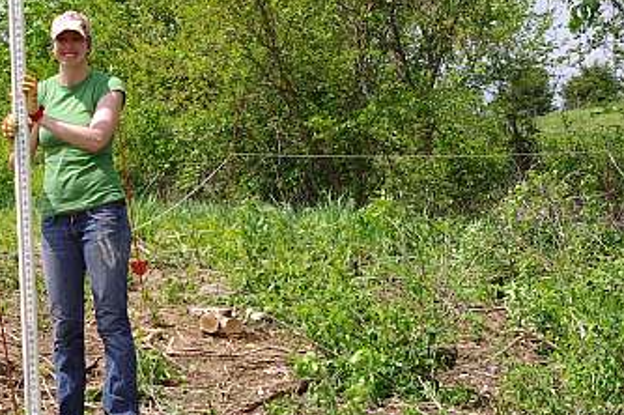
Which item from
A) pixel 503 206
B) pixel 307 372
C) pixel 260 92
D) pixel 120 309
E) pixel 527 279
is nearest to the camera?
pixel 120 309

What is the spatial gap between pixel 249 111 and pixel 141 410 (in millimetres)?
9832

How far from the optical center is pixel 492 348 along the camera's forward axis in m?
8.69

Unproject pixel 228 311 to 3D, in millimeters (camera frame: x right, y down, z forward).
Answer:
(-510, 635, 9420)

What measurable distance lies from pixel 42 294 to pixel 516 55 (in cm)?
872

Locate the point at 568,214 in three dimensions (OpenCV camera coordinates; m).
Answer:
(2.08, 0.05, 12.71)

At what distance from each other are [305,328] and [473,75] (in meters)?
9.35

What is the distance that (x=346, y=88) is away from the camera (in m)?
17.1

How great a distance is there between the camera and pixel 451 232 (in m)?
12.5

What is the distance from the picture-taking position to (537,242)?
1174 centimetres

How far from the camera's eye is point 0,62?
72.9 feet

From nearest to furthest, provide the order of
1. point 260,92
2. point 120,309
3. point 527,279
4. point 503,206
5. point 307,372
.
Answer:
point 120,309
point 307,372
point 527,279
point 503,206
point 260,92

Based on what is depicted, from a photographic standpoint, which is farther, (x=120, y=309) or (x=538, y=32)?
(x=538, y=32)

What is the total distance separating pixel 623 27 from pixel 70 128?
1342cm

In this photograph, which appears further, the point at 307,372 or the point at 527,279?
the point at 527,279

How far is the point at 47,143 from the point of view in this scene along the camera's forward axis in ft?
20.3

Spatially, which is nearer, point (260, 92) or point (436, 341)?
point (436, 341)

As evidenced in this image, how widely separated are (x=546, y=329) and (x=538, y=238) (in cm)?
272

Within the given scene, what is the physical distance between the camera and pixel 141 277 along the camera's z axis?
31.0 ft

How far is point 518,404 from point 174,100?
1054 cm

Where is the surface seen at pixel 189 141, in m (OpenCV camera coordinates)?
(-1.38, -0.75, 17.21)

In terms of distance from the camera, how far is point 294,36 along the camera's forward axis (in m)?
16.7

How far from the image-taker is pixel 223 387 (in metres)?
7.82
